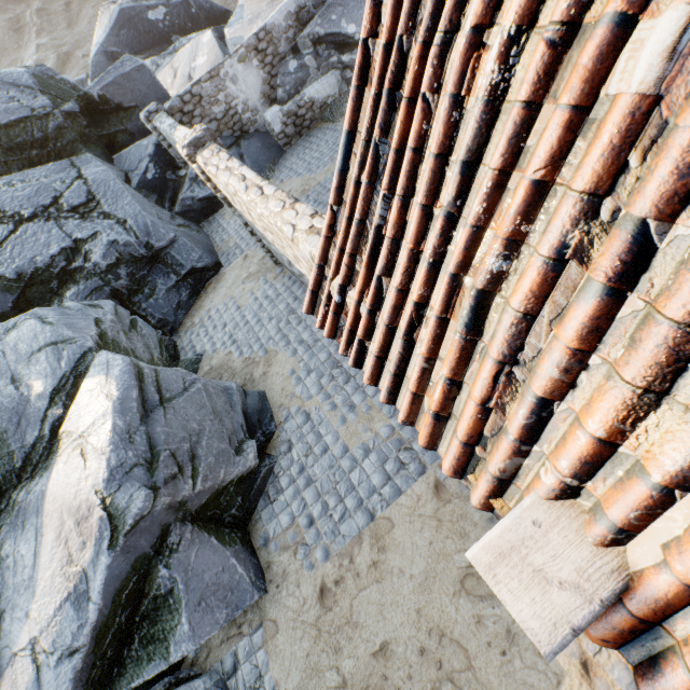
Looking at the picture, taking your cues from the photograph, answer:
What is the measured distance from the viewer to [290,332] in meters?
7.34

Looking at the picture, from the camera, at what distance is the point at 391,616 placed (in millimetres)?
4012

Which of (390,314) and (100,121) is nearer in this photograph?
(390,314)

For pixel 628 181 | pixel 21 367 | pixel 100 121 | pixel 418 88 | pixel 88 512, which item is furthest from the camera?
pixel 100 121

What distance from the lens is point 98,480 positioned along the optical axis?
14.0ft

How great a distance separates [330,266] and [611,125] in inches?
70.7

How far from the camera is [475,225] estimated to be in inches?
58.0

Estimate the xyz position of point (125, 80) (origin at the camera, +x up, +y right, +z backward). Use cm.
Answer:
(899, -745, -1172)

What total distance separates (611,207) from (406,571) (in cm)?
442

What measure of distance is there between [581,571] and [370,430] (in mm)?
4195

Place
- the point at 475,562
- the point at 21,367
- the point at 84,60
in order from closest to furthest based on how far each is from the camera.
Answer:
the point at 475,562, the point at 21,367, the point at 84,60

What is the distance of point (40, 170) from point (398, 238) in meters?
12.0

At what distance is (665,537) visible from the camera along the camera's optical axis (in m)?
1.08

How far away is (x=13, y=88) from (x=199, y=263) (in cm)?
871

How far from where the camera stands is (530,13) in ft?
4.02

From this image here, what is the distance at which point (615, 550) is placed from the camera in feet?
3.95

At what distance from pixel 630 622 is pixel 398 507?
3.68m

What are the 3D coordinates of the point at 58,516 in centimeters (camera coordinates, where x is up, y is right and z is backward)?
(-215, -358, -431)

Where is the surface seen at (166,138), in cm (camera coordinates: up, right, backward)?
(649, -561, -1085)

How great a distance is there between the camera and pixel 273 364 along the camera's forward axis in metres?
7.05

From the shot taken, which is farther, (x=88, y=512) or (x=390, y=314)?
(x=88, y=512)

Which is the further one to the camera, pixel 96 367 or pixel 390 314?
pixel 96 367

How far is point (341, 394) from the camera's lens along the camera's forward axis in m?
5.95
